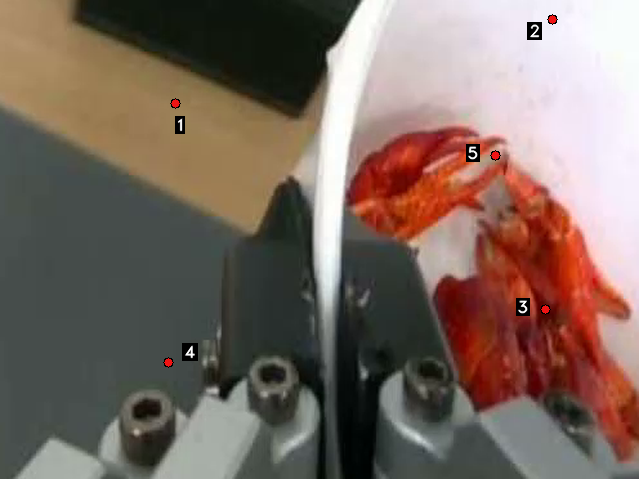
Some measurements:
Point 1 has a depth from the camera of 48 centimetres.
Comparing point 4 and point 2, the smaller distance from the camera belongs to point 2.
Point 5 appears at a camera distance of 23 centimetres.
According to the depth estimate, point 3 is 23 centimetres from the camera.
